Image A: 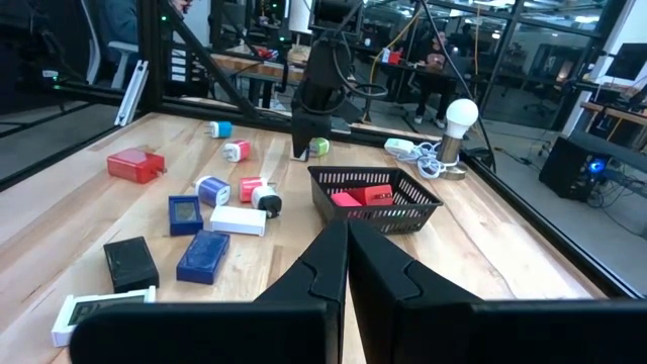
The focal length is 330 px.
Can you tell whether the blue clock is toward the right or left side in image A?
left
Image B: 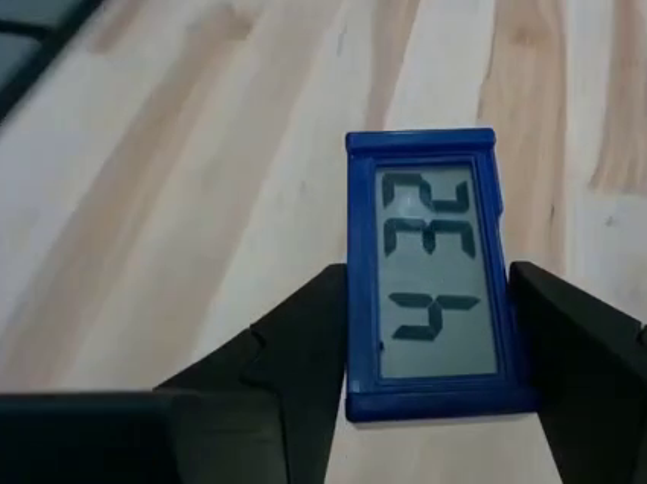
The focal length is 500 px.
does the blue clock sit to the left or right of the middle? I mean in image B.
right
